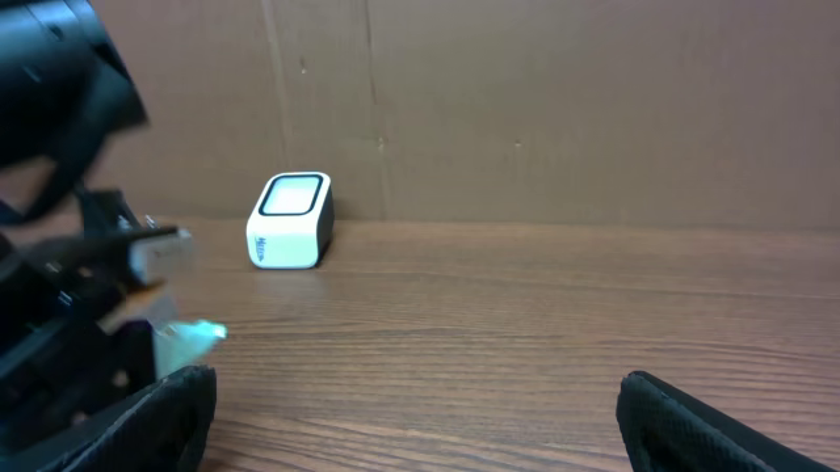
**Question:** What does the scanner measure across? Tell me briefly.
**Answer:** The real-world width of the scanner is close to 4.2 inches.

